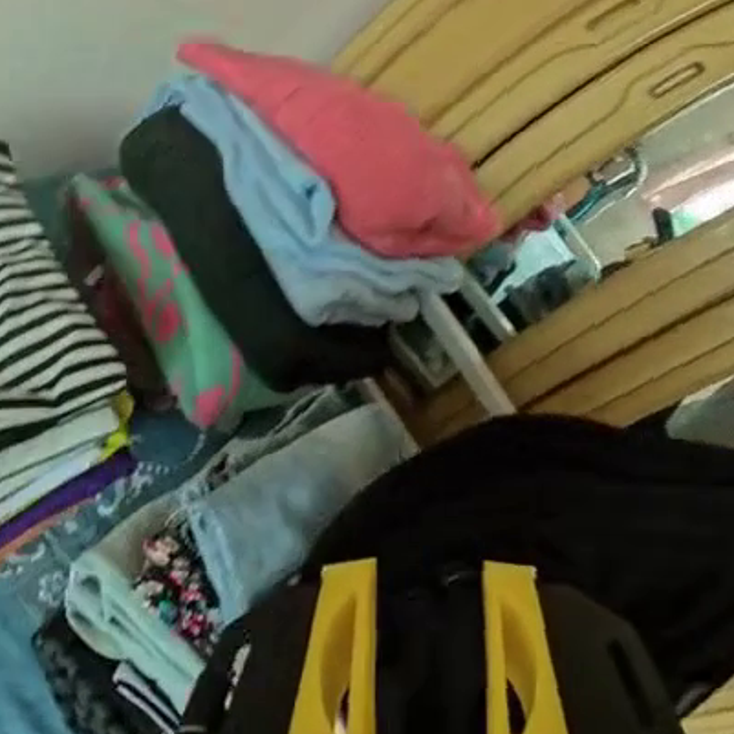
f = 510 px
<question>Compute the depth of pixel x=610, y=343 in camera coordinates.</question>
<answer>Pixel x=610, y=343 appears at a camera distance of 92.7 centimeters.</answer>
<question>Camera distance of pixel x=271, y=544?</question>
<answer>The depth at pixel x=271, y=544 is 35.3 centimeters.</answer>
<question>In terms of distance from the camera, does pixel x=130, y=204 exceed pixel x=13, y=335? Write 1 for yes and 0 for no.</question>
<answer>1</answer>
<question>Is pixel x=376, y=154 further away from the camera than pixel x=118, y=636? Write 1 for yes and 0 for no.</question>
<answer>1</answer>
<question>Distance of pixel x=130, y=204 relative to pixel x=271, y=544?</question>
<answer>Going straight from pixel x=271, y=544 to pixel x=130, y=204 covers 55.7 centimeters.</answer>
<question>What's the z-distance of pixel x=288, y=167 from the camera?</question>
<answer>The distance between the camera and pixel x=288, y=167 comes out to 57.6 centimeters.</answer>
